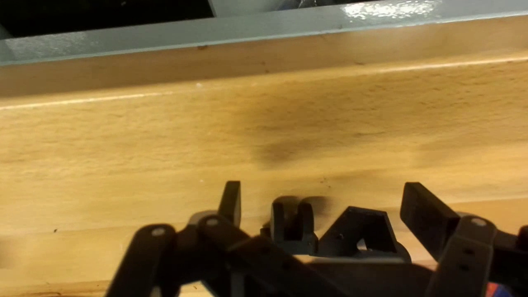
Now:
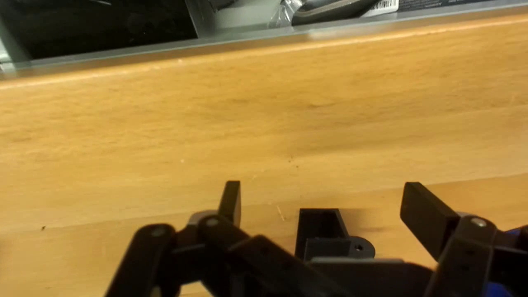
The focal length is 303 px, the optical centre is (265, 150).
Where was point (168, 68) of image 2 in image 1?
[184, 94]
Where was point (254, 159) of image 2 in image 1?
[282, 179]
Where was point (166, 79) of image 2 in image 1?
[181, 105]
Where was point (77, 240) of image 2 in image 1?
[92, 240]
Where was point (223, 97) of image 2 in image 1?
[252, 124]
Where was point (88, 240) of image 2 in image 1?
[103, 240]
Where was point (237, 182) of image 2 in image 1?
on the gripper
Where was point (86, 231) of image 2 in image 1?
[100, 233]
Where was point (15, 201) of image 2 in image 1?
[19, 212]
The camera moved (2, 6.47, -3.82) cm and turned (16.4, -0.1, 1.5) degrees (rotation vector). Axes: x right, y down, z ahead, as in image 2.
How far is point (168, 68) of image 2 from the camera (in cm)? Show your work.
In image 1: (184, 94)
Lens distortion: small
With the camera's turn undone = (184, 94) rotated by (-16.4, 0.1, -1.5) degrees = (185, 184)
Disparity in y = 184 - 68 = 116 px
Pixels from centre = 184 - 150 = 34 px
Depth = (focal length · move down - pixels from centre · move ahead) / disparity = (303 · 6.47 - 34 · (-3.82)) / 116 = (1960.41 - (-129.88)) / 116 = 2090.29 / 116 = 18.0 cm
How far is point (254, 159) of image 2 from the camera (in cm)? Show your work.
In image 1: (282, 179)
Lens distortion: small
With the camera's turn undone = (282, 179) rotated by (-16.4, 0.1, -1.5) degrees = (286, 271)
Disparity in y = 271 - 159 = 112 px
Pixels from centre = 271 - 150 = 121 px
Depth = (focal length · move down - pixels from centre · move ahead) / disparity = (303 · 6.47 - 121 · (-3.82)) / 112 = (1960.41 - (-462.22)) / 112 = 2422.63 / 112 = 21.6 cm
